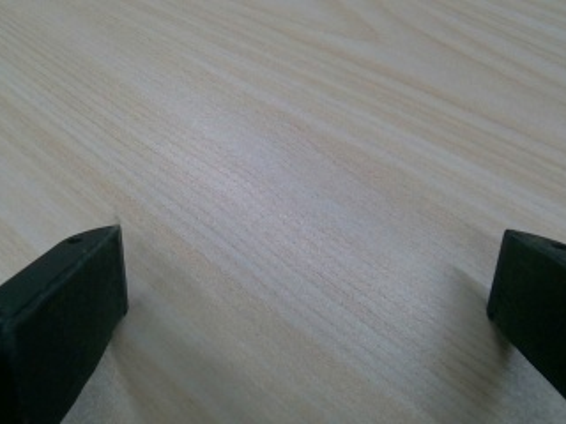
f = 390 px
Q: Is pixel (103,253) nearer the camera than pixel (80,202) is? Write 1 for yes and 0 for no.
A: 1
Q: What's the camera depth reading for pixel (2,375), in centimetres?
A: 5 centimetres
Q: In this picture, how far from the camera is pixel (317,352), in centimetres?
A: 9 centimetres
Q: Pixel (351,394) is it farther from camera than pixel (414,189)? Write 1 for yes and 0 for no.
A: 0
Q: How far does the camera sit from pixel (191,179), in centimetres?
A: 11 centimetres
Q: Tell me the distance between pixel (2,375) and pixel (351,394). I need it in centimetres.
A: 7 centimetres
